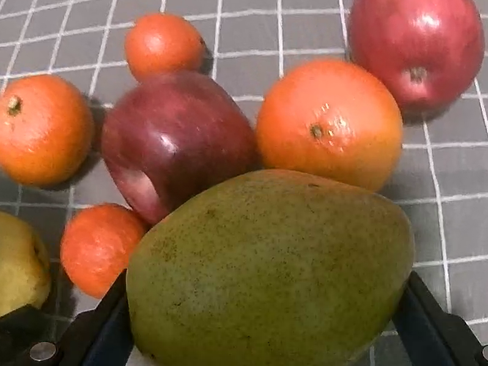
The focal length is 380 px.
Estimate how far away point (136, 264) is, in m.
0.10
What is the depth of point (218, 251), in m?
0.09
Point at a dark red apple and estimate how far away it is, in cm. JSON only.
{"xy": [175, 144], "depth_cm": 13.7}
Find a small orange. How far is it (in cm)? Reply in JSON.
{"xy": [98, 248], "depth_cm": 14.6}
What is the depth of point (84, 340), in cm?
7.5
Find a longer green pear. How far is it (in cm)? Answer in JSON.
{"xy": [269, 278], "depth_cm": 8.2}
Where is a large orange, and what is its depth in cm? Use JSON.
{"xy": [328, 122], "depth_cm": 14.4}
